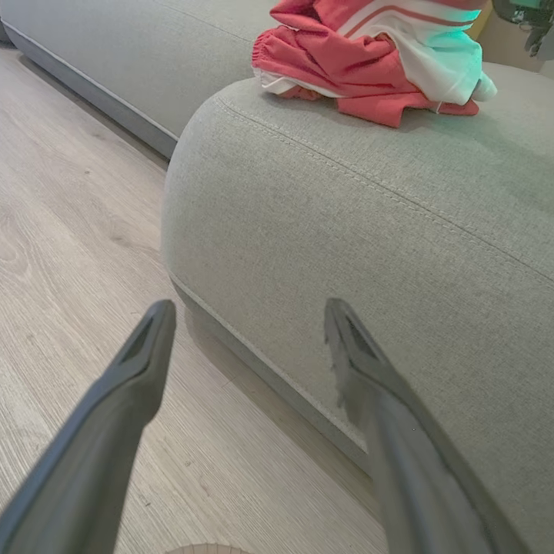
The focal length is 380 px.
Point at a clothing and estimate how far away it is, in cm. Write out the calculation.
Location: (370, 61)
Edge pixels: (251, 63), (482, 63)
Span in the image = 482 - 251 = 231 px
Actual span ≈ 20.6 cm
Depth = focal length · actual span / span in the image = 380 · 20.6 / 231 = 33.9 cm
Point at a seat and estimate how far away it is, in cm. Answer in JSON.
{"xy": [462, 269], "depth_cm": 25.5}
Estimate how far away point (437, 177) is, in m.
0.286
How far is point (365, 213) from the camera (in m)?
0.289
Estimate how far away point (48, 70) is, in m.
1.105
